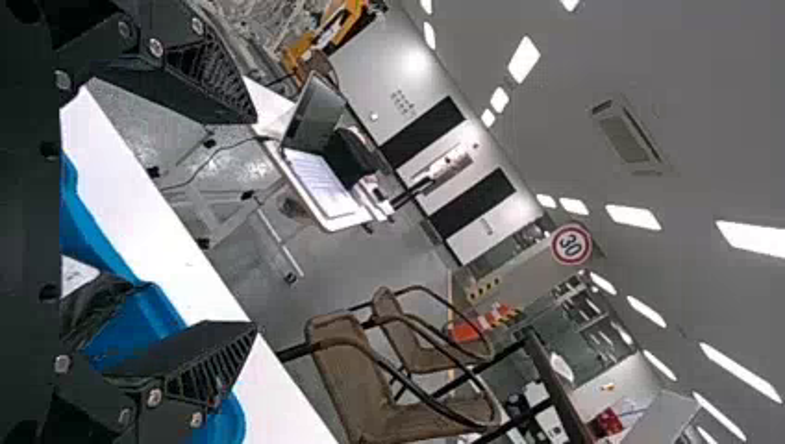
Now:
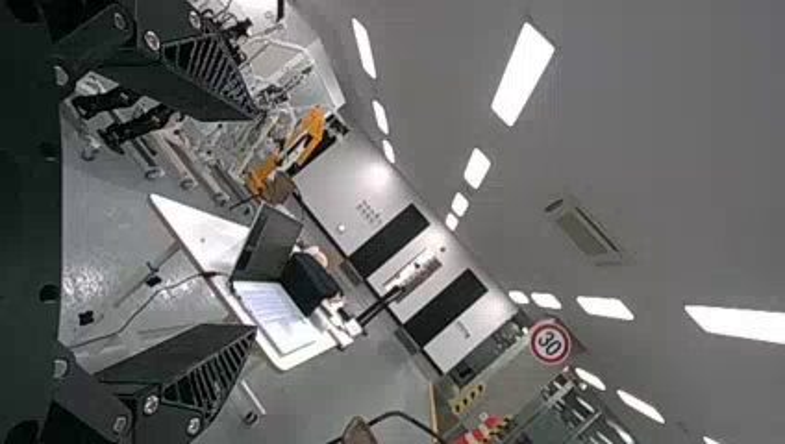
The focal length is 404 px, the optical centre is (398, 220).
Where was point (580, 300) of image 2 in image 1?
[608, 208]
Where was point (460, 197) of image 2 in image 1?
[500, 91]
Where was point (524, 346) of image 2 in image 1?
[545, 247]
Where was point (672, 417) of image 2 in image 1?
[675, 323]
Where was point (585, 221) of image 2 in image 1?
[632, 125]
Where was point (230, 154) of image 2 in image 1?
[264, 28]
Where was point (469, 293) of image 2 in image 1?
[497, 192]
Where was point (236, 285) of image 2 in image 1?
[286, 151]
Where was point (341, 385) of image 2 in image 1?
[368, 263]
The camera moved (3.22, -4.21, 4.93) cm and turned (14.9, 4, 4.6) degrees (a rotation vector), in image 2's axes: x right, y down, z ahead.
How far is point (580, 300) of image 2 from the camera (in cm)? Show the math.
Same point in image 1: (608, 208)
Lens distortion: small
Without the rotation = (608, 208) rotated by (-14.9, -4, -4.6) degrees = (580, 298)
Shift in y = 298 − 300 = -2 px, too small to triangulate
Depth ≈ 558.2 cm
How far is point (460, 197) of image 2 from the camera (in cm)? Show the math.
Same point in image 1: (500, 91)
Lens distortion: small
Without the rotation = (500, 91) rotated by (-14.9, -4, -4.6) degrees = (460, 195)
Shift in y = 195 − 197 = -2 px, too small to triangulate
Depth ≈ 702.7 cm
